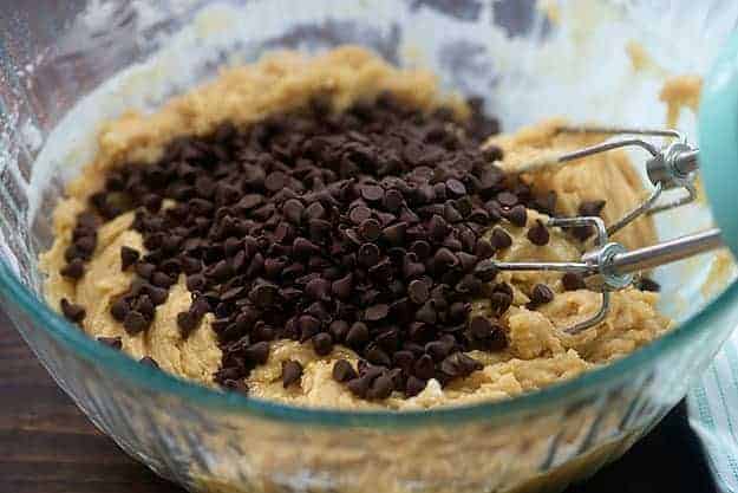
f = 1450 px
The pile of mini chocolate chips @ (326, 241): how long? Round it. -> 15 cm
